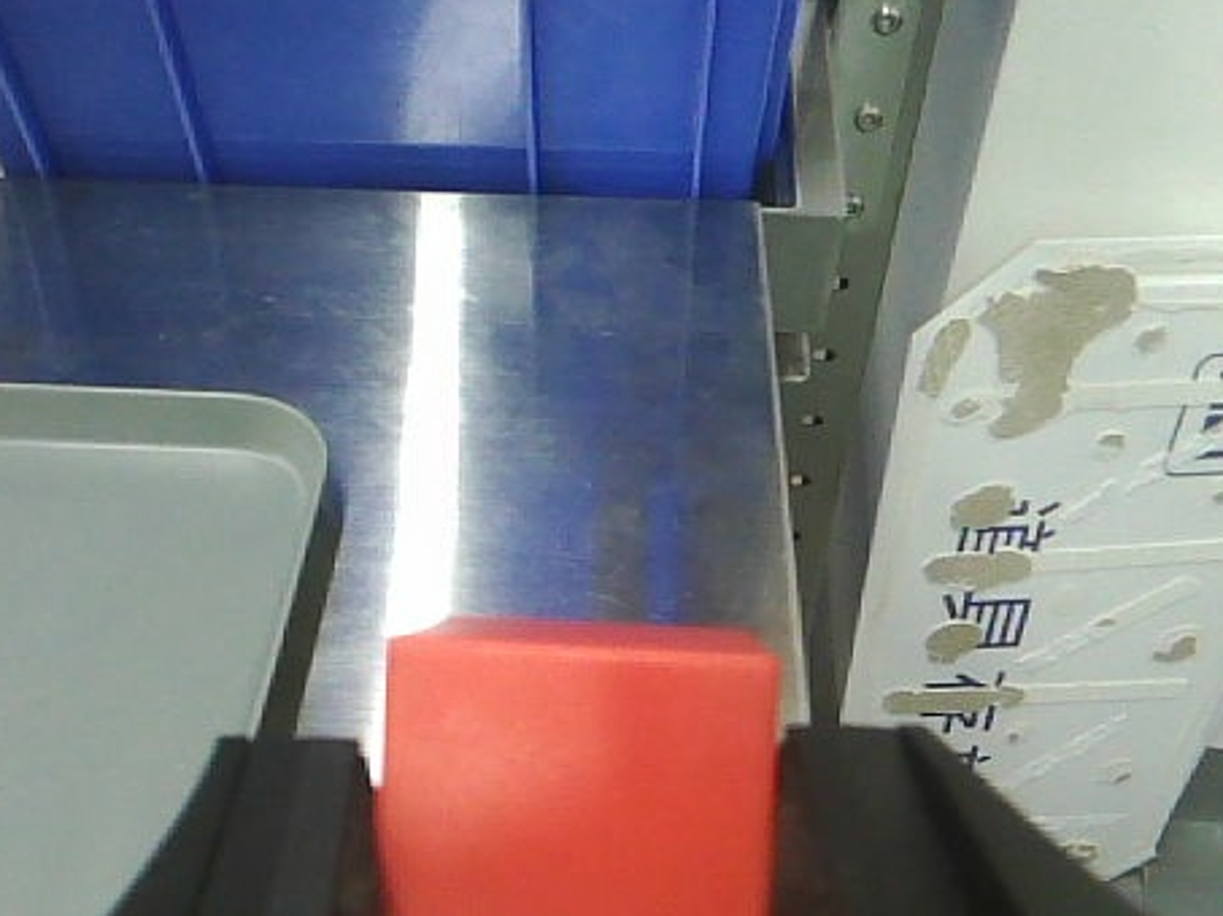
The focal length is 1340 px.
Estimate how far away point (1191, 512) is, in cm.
92.5
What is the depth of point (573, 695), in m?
0.107
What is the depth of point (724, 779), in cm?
10.7
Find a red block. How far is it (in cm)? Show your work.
Pixel: (579, 768)
Opposite edges: (378, 833), (772, 848)
Apparent size = √((772 - 378)² + (848 - 833)²) = 394 px
True size ≈ 3.2 cm
Distance = focal length × true size / apparent size = 1340 × 3.2 / 394 = 10.9 cm
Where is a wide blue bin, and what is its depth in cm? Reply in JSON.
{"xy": [565, 25], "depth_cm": 50.2}
